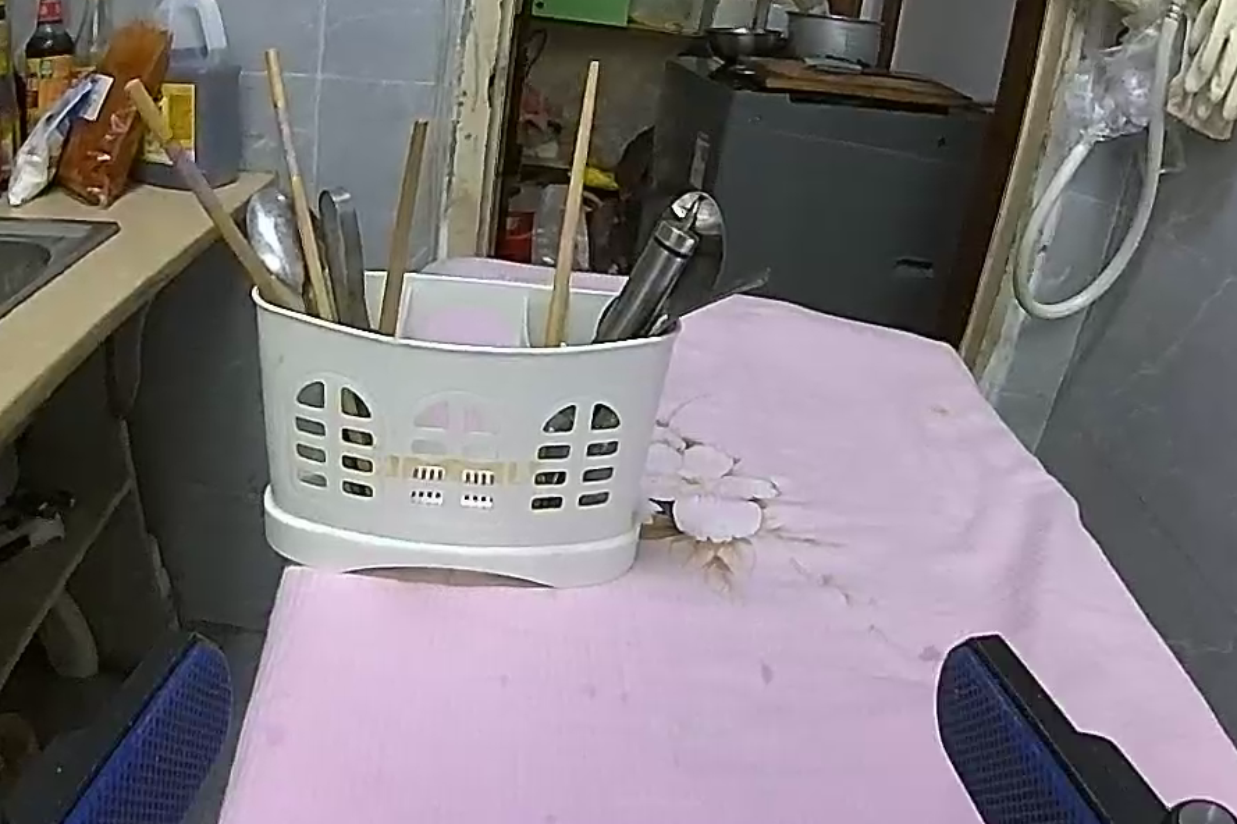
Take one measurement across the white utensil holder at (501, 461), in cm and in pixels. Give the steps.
True span: about 17.7 cm
Edge pixels: (267, 445), (650, 435)
Span in the image = sqrt((650 - 267)^2 + (445 - 435)^2) = 383 px
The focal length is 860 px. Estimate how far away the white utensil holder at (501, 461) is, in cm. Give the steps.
Distance = focal length * true span / span in the image = 860 * 17.7 / 383 = 39.7 cm
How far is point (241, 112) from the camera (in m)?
0.919
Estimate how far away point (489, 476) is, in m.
0.375
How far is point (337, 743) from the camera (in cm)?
30.8
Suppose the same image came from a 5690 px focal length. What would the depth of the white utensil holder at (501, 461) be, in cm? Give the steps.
Distance = focal length * true span / span in the image = 5690 * 17.7 / 383 = 263.0 cm
